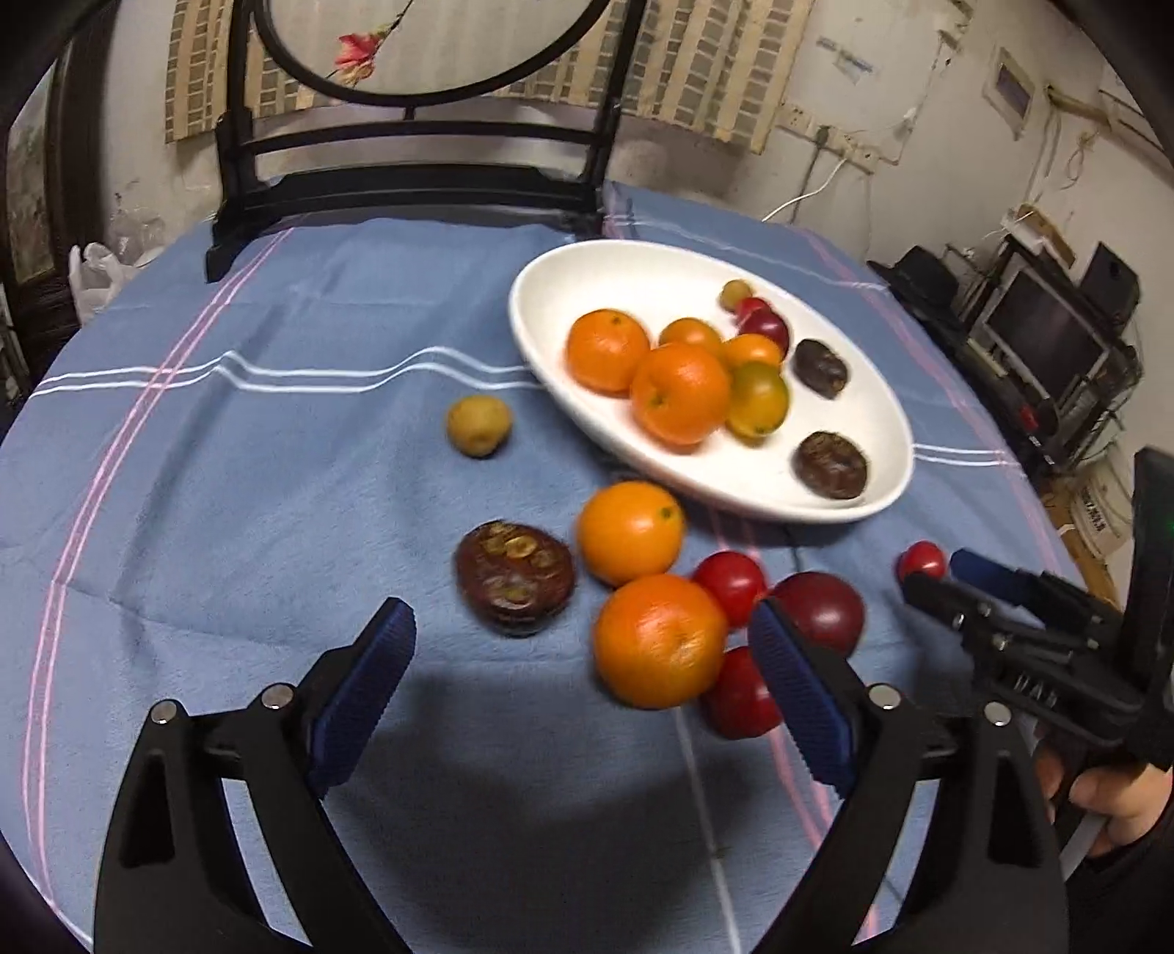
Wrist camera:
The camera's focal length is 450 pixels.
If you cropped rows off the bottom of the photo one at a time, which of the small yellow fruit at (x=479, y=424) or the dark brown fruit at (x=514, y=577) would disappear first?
the dark brown fruit

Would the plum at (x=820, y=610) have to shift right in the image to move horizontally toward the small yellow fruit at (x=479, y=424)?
no

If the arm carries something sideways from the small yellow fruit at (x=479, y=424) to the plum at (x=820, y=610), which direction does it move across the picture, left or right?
right

